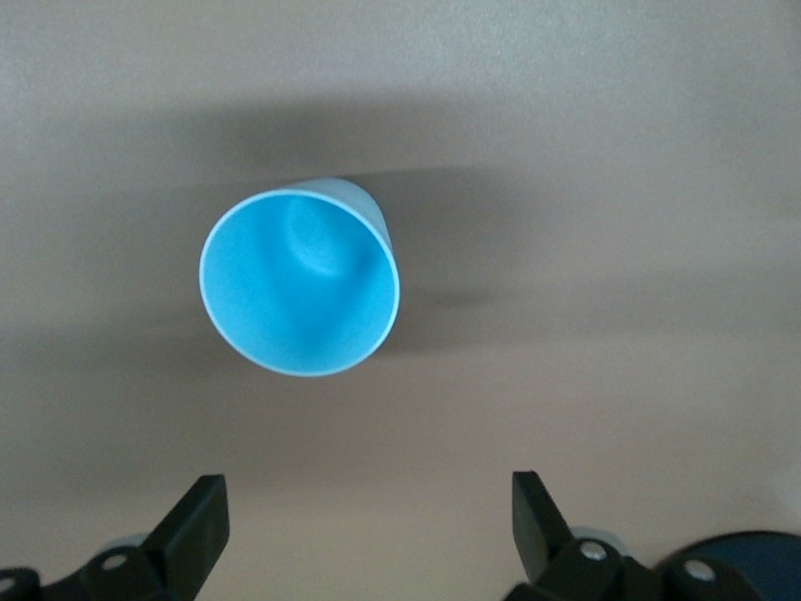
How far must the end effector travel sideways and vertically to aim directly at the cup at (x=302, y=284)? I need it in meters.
0.043 m to the left, 0.058 m up
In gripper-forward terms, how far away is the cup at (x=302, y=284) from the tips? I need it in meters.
0.104 m
